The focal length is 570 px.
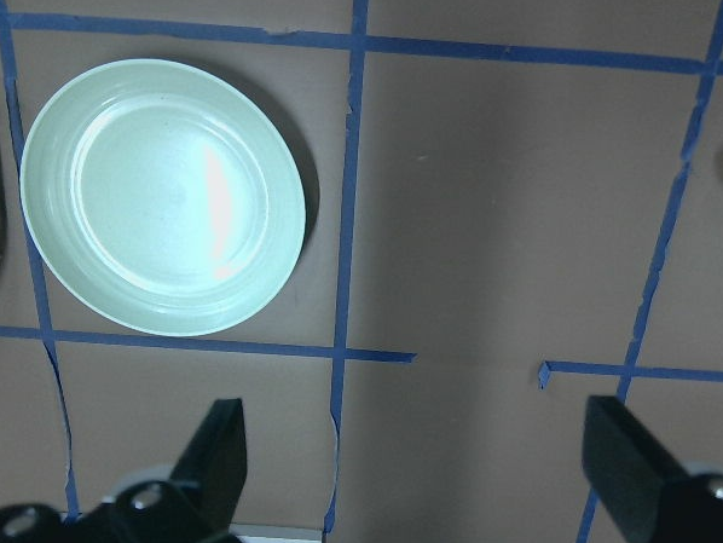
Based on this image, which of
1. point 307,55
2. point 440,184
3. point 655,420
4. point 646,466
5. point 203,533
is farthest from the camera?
point 655,420

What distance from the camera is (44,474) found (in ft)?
1.695

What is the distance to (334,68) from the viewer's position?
1.260 feet

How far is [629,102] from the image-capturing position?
0.386 m

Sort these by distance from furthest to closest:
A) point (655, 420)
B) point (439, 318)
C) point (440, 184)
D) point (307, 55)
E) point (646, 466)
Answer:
point (655, 420), point (439, 318), point (440, 184), point (307, 55), point (646, 466)

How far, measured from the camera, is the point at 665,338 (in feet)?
1.478

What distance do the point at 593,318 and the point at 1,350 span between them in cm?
48.3

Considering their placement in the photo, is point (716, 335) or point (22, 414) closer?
point (716, 335)

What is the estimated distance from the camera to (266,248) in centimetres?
41.8

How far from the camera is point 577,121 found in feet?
1.284

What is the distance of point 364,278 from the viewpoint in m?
0.438

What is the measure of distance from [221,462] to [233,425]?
0.011 meters

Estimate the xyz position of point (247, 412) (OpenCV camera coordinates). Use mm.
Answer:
(-98, 121, 486)

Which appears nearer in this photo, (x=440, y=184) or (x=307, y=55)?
(x=307, y=55)

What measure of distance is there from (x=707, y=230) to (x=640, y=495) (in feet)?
1.227

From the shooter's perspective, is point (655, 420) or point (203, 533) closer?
point (203, 533)

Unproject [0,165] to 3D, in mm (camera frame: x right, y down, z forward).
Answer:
(-263, -78, 415)

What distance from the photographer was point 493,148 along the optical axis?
40.0cm

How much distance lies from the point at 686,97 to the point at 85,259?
44.4cm

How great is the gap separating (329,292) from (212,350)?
111mm

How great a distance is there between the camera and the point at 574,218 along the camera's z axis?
0.416 metres

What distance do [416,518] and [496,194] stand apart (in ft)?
1.022

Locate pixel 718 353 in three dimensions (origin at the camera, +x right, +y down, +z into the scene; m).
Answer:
(0.292, 0.067, 0.455)
